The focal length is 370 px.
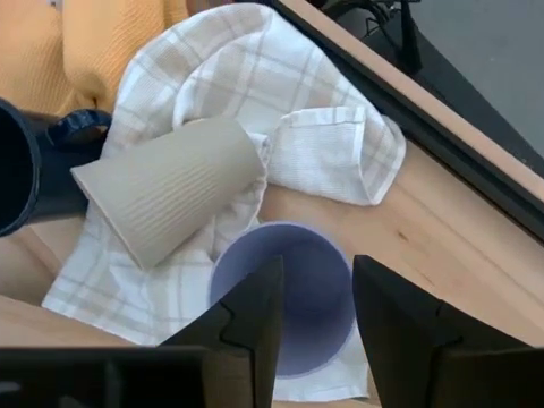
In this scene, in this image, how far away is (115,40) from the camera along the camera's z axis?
0.306 metres

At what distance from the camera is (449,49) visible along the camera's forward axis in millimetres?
1140

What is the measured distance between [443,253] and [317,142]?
0.442ft

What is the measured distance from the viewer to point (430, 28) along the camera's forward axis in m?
1.161

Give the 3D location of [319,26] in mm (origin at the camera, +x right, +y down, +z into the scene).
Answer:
(41, -154, 319)

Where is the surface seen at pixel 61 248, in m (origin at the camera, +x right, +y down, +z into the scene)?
(-0.201, 0.043, 0.362)

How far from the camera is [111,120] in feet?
0.968

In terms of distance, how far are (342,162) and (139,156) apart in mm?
149

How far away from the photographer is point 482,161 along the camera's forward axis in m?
0.276

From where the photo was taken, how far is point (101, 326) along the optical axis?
286mm

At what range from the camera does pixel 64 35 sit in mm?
319

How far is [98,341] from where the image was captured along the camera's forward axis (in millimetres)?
294

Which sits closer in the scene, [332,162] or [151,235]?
[151,235]

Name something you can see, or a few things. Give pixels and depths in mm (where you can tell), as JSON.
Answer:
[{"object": "lavender cup", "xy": [289, 289]}, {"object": "beige cup", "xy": [170, 186], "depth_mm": 232}]

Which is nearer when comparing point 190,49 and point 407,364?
point 407,364

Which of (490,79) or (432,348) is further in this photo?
(490,79)

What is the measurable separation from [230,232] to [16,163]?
0.624 feet

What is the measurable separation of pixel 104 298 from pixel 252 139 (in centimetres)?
17.0
